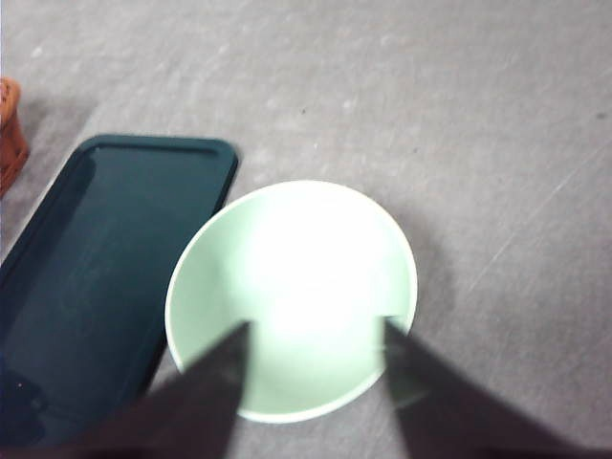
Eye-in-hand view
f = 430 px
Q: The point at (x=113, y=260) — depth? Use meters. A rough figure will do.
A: Around 0.32 m
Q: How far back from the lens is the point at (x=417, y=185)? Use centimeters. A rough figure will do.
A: Around 31 cm
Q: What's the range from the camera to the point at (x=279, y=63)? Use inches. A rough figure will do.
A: Around 16 in
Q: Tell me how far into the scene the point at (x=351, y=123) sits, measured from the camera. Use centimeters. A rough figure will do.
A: Around 36 cm
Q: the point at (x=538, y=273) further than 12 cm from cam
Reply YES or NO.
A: YES
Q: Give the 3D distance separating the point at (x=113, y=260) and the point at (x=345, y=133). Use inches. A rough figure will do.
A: Around 8 in
